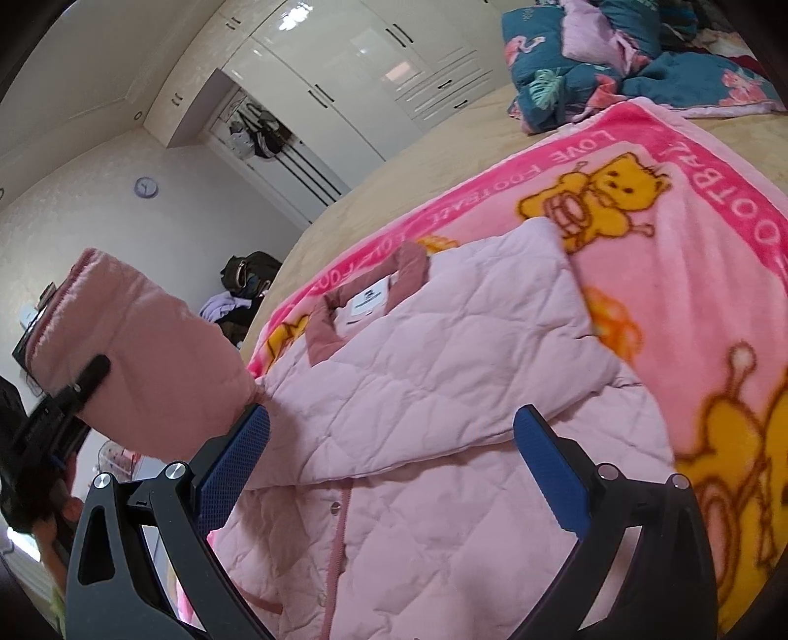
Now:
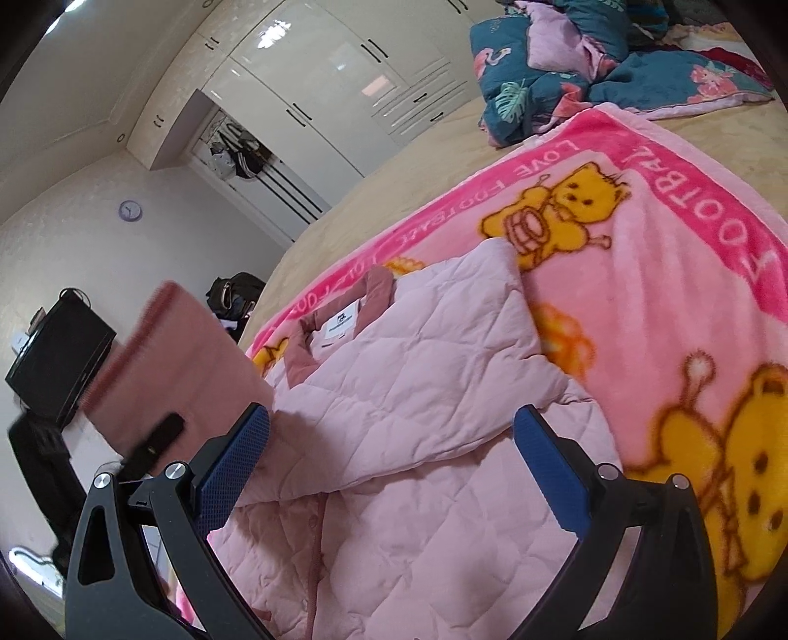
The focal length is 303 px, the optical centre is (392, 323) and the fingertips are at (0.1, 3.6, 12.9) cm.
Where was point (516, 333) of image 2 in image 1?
[570, 312]
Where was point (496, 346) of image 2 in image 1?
[549, 324]
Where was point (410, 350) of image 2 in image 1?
[453, 326]
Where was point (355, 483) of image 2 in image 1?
[388, 468]
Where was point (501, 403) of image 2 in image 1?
[556, 384]
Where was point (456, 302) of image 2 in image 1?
[504, 277]
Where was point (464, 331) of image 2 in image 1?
[514, 307]
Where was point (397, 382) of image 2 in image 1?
[440, 359]
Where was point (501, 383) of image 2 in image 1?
[556, 362]
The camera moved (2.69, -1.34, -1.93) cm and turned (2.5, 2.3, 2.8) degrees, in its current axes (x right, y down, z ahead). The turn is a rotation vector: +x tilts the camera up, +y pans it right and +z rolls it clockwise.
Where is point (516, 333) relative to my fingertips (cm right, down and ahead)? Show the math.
Same point in image 1: (570, 312)
Lens distortion: too large to triangulate
Depth by eye: about 22.3 cm
Right of the camera: about 9.7 cm
Down from the camera: about 0.8 cm
Offset = (right, down, depth) - fingertips = (9.7, 0.8, 22.3) - (0.1, 3.6, 12.9) = (9.6, -2.8, 9.4) cm
Between the fingers? no
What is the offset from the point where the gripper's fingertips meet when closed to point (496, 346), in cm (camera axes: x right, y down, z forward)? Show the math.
Same point in image 1: (549, 324)
Lens distortion: too large to triangulate
Depth by eye: about 22.4 cm
Right of the camera: about 8.0 cm
Down from the camera: about 1.7 cm
Offset = (right, down, depth) - fingertips = (8.0, 1.7, 22.4) - (0.1, 3.6, 12.9) = (7.9, -1.9, 9.5) cm
Between the fingers? no
